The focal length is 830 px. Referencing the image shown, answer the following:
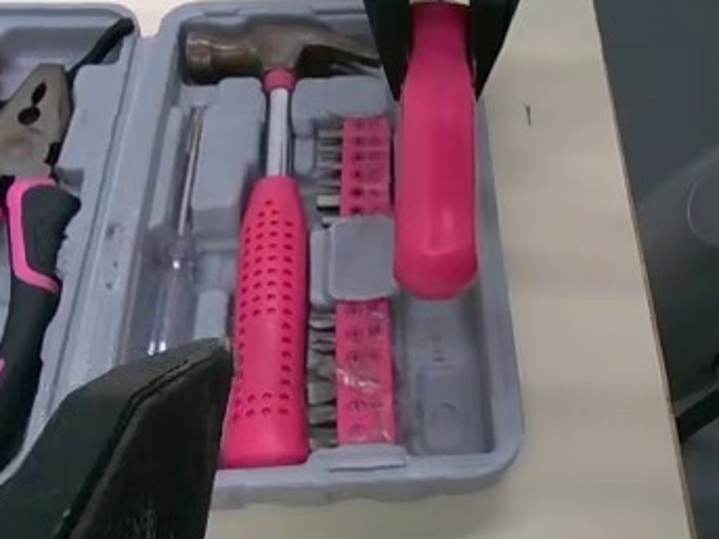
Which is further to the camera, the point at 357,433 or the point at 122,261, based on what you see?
the point at 122,261

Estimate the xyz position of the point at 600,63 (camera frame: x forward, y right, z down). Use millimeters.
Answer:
(330, 99, -84)

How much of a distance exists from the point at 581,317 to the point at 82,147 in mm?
175

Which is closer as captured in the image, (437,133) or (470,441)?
(437,133)

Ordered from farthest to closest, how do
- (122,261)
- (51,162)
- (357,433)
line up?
(51,162)
(122,261)
(357,433)

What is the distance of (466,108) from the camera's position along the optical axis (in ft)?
0.676

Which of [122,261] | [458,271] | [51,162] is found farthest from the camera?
[51,162]

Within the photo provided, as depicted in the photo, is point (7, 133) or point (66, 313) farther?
point (7, 133)

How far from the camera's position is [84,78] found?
307 mm

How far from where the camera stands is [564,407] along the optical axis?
0.791 ft

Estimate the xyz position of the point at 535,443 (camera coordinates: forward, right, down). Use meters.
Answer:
(0.235, 0.052, 0.051)

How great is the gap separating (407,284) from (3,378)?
0.388 feet

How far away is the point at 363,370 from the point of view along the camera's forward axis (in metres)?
0.231

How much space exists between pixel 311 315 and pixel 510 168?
0.100m

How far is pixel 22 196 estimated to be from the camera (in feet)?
0.887

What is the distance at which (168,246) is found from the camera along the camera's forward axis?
0.866 feet

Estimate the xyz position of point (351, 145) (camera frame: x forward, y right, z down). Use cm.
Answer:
(28.1, -0.2, -4.1)

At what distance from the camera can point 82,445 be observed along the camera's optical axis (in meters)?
0.071

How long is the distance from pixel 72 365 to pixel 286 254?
0.220ft

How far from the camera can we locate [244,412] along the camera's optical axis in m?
0.225

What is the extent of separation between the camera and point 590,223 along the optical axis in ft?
0.924

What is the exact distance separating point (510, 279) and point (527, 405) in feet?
0.152
